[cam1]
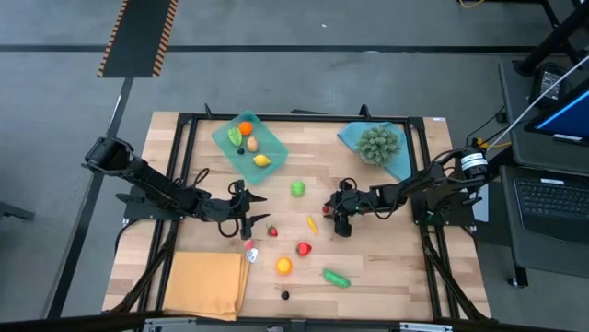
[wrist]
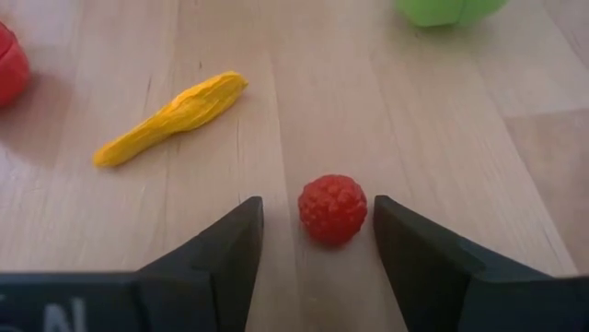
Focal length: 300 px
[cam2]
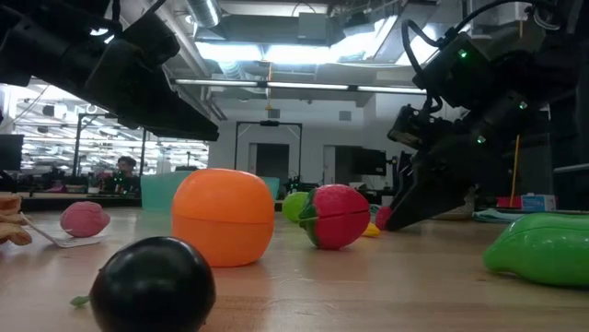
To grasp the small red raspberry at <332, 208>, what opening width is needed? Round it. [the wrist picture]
2 cm
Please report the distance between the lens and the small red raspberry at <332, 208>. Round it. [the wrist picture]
10 cm
